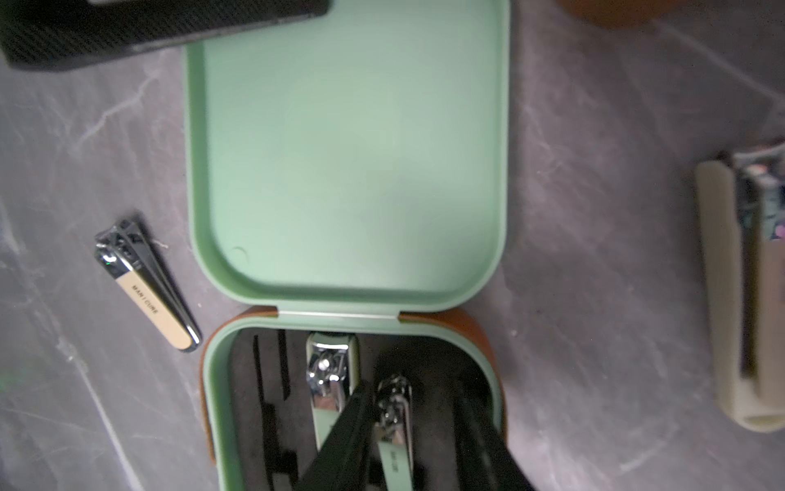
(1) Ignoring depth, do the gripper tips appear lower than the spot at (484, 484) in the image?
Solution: Nope
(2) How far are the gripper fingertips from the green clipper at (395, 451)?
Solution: ~2.5 cm
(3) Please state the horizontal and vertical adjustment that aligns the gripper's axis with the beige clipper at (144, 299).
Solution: Left 10.6 cm, up 1.7 cm
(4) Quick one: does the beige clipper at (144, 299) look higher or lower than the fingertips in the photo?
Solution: Higher
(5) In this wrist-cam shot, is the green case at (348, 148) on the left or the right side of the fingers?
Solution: Left
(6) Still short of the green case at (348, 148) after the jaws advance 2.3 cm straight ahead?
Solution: Yep
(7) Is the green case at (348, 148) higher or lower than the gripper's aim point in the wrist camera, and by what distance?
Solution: Up 7.3 cm
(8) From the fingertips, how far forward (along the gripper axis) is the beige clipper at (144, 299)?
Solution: ~2.9 cm
